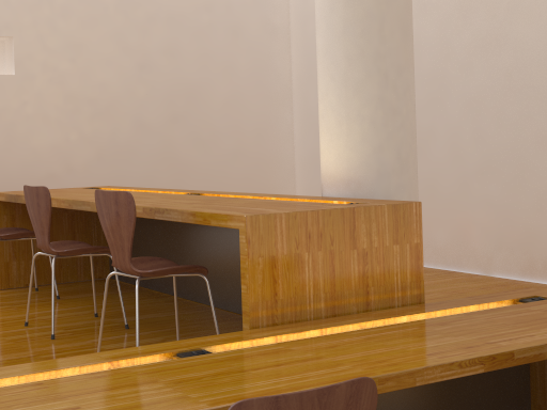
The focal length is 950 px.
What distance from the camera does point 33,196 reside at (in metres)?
4.41

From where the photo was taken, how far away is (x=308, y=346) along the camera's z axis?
9.43 ft

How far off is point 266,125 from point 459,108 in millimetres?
1954

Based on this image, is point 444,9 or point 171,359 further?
point 444,9

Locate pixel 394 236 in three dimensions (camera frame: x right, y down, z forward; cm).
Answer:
(45, 11, 350)

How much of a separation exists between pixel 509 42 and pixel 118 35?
2.80 meters

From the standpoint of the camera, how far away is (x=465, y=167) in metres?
5.91

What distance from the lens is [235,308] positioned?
4.79 meters

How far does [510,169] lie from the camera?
558cm

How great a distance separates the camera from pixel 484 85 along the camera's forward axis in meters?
5.71

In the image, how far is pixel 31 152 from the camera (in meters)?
6.47

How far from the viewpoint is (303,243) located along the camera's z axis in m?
3.29

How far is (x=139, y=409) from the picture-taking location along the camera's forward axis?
2246 millimetres

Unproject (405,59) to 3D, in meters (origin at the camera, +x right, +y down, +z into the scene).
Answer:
(0.57, -0.63, 4.05)

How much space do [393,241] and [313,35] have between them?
4.02 metres

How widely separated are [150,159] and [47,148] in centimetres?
77

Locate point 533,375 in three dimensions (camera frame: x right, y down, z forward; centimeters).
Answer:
(103, 67, 379)

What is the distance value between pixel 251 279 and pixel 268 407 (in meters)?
1.22

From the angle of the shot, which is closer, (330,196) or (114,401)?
(114,401)

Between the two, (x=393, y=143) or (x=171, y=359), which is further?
(x=393, y=143)

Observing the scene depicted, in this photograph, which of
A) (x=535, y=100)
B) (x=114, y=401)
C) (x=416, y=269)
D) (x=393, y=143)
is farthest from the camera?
(x=535, y=100)

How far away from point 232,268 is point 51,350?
109 centimetres

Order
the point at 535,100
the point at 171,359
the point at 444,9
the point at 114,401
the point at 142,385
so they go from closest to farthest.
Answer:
the point at 114,401 < the point at 142,385 < the point at 171,359 < the point at 535,100 < the point at 444,9
